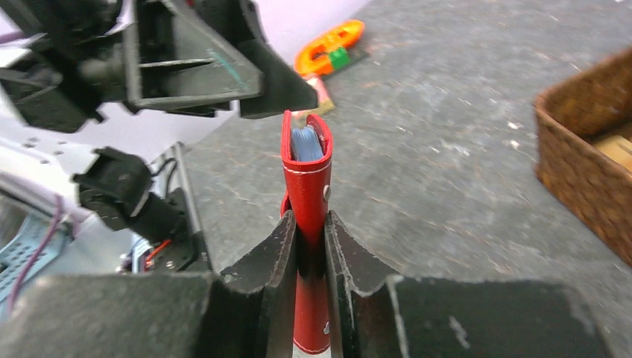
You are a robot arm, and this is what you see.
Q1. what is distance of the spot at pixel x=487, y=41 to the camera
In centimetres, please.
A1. It's roughly 41.7 centimetres from the lens.

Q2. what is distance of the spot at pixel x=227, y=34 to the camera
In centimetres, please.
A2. It's roughly 25.2 centimetres from the lens.

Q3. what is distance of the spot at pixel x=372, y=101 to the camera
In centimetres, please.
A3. It's roughly 46.2 centimetres from the lens.

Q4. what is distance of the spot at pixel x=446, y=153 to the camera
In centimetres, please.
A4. It's roughly 33.5 centimetres from the lens.

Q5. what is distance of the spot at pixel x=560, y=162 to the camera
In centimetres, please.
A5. It's roughly 21.9 centimetres from the lens.

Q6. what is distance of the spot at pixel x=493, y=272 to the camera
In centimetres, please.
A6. It's roughly 24.1 centimetres from the lens.

